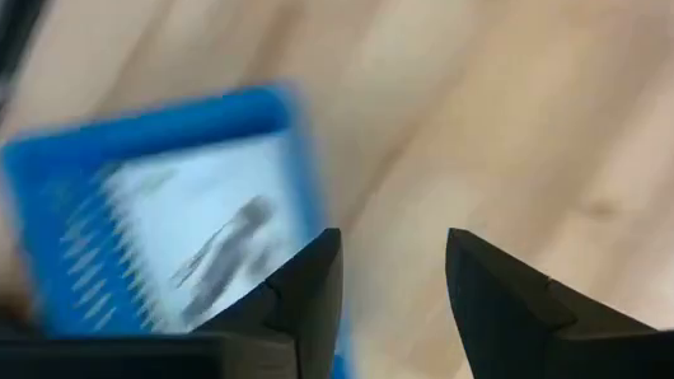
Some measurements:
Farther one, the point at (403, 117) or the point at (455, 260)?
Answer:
the point at (403, 117)
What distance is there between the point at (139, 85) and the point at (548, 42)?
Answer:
roughly 20.3 centimetres
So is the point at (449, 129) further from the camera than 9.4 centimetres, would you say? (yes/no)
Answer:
yes
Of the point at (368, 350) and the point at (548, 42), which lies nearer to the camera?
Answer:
the point at (548, 42)
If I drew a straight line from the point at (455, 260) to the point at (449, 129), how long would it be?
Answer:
roughly 12.0 centimetres
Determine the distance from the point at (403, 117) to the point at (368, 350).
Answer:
roughly 12.9 centimetres
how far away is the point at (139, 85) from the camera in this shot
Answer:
roughly 21.3 centimetres
